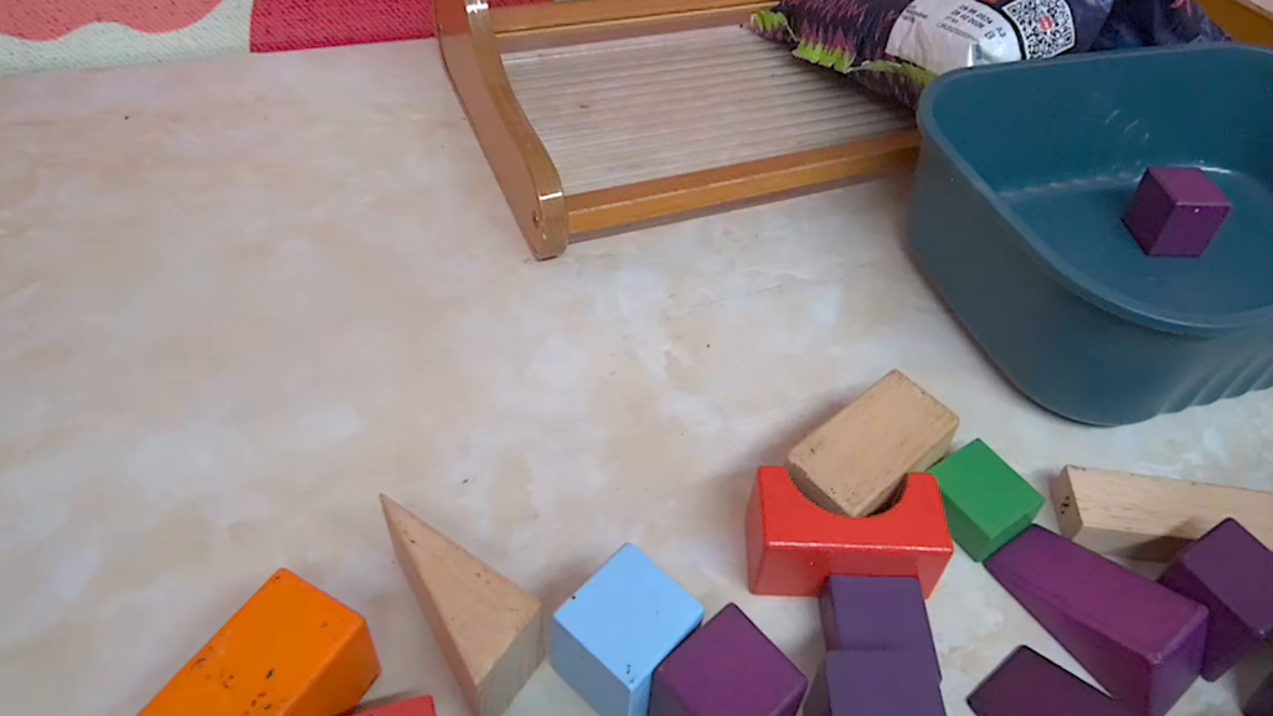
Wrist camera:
Operator: Sliding the purple brick at pixel 1123,626 straight sideways in the image until it meets the light-blue cube at pixel 627,621, which direction would it travel: left or right?
Robot: Left
Operator: If tape were laid horizontally from the left edge of the picture, which would it reach using less tape, the purple brick at pixel 1123,626 or the light-blue cube at pixel 627,621?
Robot: The light-blue cube
